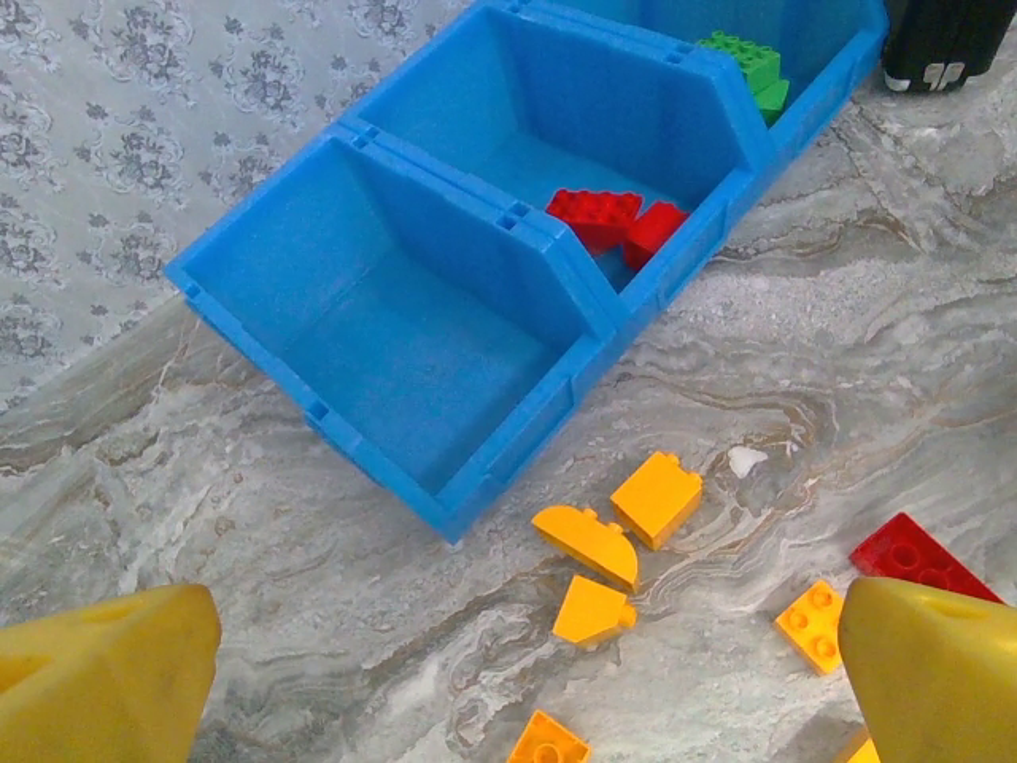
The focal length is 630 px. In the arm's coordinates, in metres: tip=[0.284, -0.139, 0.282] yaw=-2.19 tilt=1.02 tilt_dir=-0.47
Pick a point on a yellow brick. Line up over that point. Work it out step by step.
Yellow brick: pixel (811, 619)
Where the gripper would land: (647, 721)
Error right in the image ≈ 0.084 m
Error up in the image ≈ 0.042 m
Image right, in the arm's axes = (cos(yaw), sin(yaw)) = (cos(-2.19), sin(-2.19)) = (-0.580, -0.814)
Image up, in the arm's axes = (-sin(yaw), cos(yaw)) = (0.814, -0.580)
Move = error right · image right + error up · image up = 0.084 · (-0.580, -0.814) + 0.042 · (0.814, -0.580) = (-0.015, -0.093) m
Target = tip + move = (0.284, -0.139) + (-0.015, -0.093) = (0.269, -0.232) m
Length of the move = √((-0.015)² + (-0.093)²) = 0.094 m
Lined up before the move (within 0.02 m)? 0.094 ≥ 0.02, so no
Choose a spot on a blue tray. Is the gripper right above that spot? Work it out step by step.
Blue tray: pixel (398, 278)
Where the gripper would land: (647, 721)
Error right in the image ≈ -0.159 m
Error up in the image ≈ 0.306 m
Image right, in the arm's axes = (cos(yaw), sin(yaw)) = (cos(-2.19), sin(-2.19)) = (-0.580, -0.814)
Image up, in the arm's axes = (-sin(yaw), cos(yaw)) = (0.814, -0.580)
Move = error right · image right + error up · image up = -0.159 · (-0.580, -0.814) + 0.306 · (0.814, -0.580) = (0.341, -0.048) m
Target = tip + move = (0.284, -0.139) + (0.341, -0.048) = (0.625, -0.187) m
Length of the move = √(0.341² + (-0.048)²) = 0.344 m
Lined up (within 0.02 m)? 0.344 ≥ 0.02, so no
